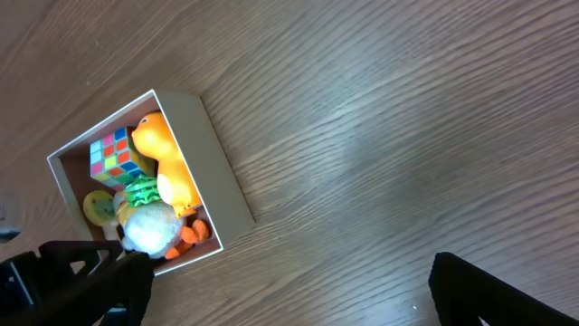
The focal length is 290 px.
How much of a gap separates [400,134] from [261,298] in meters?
0.289

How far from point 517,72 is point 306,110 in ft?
0.737

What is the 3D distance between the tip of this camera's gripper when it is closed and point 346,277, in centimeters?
31.1

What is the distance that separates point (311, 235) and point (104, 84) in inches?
15.27

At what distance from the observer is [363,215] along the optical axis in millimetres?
360

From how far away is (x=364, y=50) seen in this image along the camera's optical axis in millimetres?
339

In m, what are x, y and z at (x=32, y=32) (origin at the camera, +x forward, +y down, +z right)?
(0.481, -0.214, -0.421)

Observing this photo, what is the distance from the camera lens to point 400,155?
0.340m

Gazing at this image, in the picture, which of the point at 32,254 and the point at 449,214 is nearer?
the point at 32,254

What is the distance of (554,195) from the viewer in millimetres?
301

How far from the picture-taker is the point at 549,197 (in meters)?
0.303

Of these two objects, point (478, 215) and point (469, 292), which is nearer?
point (469, 292)

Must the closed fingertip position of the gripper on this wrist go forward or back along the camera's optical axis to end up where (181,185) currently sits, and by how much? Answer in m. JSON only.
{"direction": "forward", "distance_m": 0.251}

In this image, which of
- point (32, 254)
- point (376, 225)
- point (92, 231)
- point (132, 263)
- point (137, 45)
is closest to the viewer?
point (132, 263)

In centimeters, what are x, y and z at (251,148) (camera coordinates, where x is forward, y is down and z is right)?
(39.3, -1.8, -4.8)

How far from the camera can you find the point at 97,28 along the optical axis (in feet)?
1.454

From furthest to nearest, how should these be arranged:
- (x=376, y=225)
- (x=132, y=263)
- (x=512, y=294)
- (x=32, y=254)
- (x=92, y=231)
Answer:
(x=92, y=231) > (x=376, y=225) > (x=32, y=254) > (x=132, y=263) > (x=512, y=294)

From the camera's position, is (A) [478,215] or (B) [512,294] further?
(A) [478,215]

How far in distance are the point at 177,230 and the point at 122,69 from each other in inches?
10.13

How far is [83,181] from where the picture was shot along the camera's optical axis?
402mm

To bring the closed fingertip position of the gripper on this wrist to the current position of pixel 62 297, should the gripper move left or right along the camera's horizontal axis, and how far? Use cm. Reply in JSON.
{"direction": "left", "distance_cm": 4.9}

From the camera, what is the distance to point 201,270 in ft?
1.435

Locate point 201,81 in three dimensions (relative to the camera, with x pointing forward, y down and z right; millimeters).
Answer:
(403, -111, -118)

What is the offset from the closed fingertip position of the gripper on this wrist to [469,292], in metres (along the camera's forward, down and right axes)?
(-0.021, -0.002, 0.047)

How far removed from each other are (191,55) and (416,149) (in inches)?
12.49

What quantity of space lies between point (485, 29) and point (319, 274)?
339mm

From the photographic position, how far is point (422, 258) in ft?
1.132
